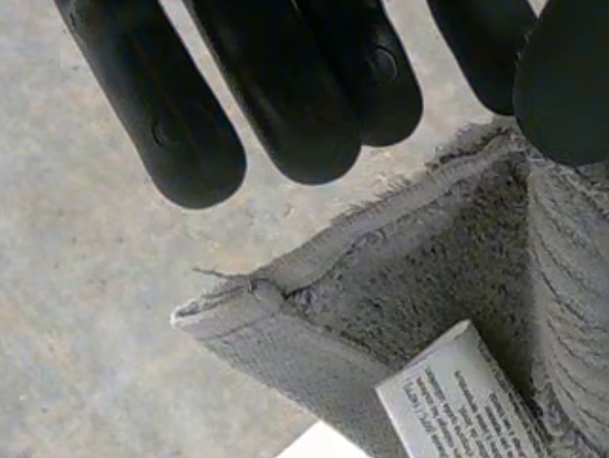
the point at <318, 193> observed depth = 0.620 metres
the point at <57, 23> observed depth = 0.603 metres
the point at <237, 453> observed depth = 0.642 metres
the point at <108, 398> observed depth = 0.635 metres
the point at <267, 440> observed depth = 0.641 metres
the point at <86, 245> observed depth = 0.622 metres
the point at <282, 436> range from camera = 0.640 metres
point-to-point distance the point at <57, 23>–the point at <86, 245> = 0.177 metres
